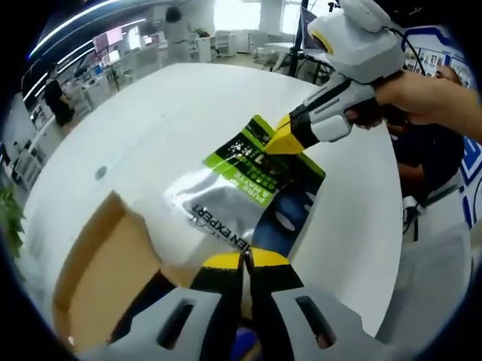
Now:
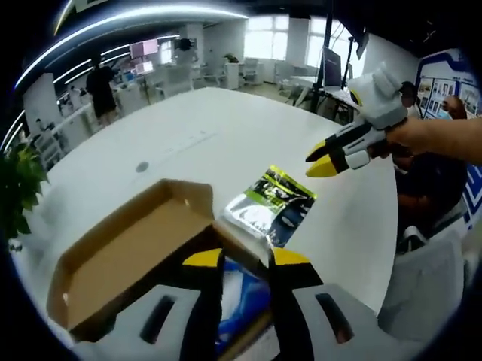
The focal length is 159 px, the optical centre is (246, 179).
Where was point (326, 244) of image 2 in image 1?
[325, 248]
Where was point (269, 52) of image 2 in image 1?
[242, 23]
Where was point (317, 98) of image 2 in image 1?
[296, 62]
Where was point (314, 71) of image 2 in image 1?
[291, 38]
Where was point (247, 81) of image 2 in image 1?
[219, 53]
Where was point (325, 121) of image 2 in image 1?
[305, 84]
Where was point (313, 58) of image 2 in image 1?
[289, 25]
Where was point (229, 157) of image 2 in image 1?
[192, 142]
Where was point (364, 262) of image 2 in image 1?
[370, 261]
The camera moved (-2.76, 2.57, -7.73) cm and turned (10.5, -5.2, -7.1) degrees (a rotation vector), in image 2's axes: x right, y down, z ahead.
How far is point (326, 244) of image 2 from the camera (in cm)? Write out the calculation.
Same point in image 1: (325, 248)
Lens distortion: too large to triangulate
Depth ≈ 22.8 cm
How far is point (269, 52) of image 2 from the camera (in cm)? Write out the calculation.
Same point in image 1: (242, 23)
Lens distortion: too large to triangulate
Depth ≈ 370.4 cm
